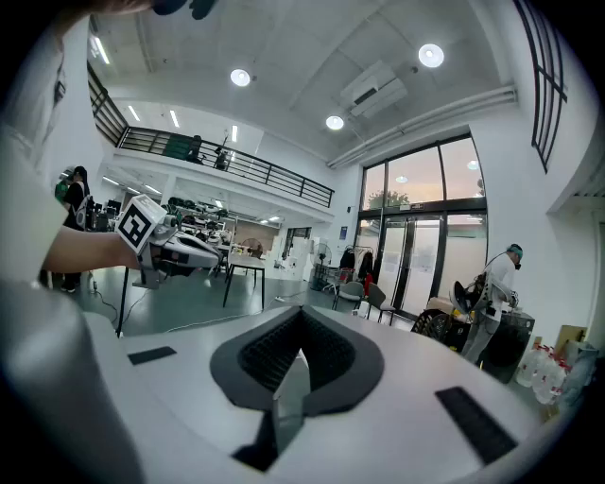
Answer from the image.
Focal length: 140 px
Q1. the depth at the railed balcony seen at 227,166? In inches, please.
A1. Its depth is about 154in.

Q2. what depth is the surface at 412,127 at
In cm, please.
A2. Roughly 270cm from the viewpoint.

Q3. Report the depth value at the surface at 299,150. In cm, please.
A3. Maybe 519cm.

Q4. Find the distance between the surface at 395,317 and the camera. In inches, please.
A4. 110in, roughly.

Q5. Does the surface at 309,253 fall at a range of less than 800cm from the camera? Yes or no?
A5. yes

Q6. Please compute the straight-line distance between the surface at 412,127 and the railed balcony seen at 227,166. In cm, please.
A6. It comes to 551cm.

